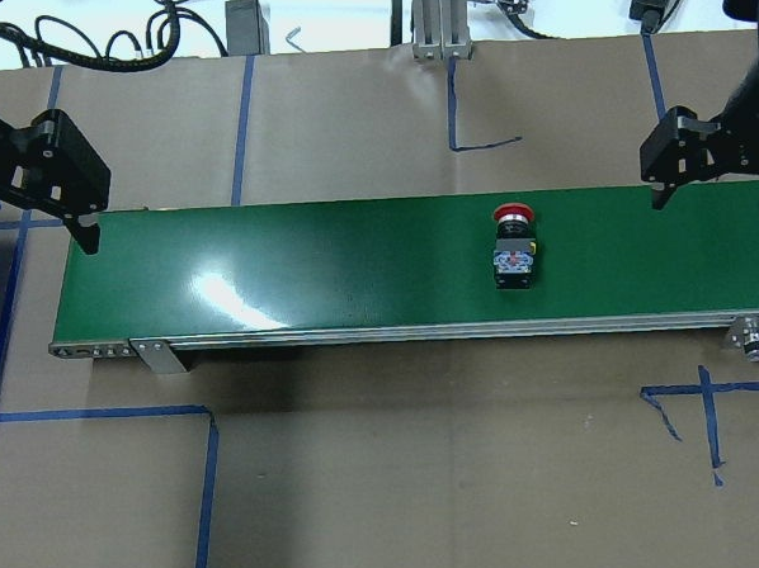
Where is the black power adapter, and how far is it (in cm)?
(246, 24), 120.9 cm
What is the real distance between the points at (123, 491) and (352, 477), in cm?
22.4
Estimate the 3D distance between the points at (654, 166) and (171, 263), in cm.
49.1
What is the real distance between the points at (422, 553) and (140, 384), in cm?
34.4
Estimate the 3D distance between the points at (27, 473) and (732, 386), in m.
0.701
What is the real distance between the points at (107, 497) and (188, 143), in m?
0.438
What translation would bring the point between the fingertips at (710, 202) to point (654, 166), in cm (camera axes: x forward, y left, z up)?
-6.9, 6.2, 1.0
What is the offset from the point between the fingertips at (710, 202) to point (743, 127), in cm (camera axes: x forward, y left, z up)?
-13.0, 1.8, 1.9
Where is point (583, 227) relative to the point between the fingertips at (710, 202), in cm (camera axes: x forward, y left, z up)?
15.9, 7.7, 1.3
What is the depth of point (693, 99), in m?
1.030
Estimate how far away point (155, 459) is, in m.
0.873
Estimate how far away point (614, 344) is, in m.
0.902
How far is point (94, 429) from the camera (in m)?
0.898
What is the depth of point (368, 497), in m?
0.846
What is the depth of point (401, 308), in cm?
85.1
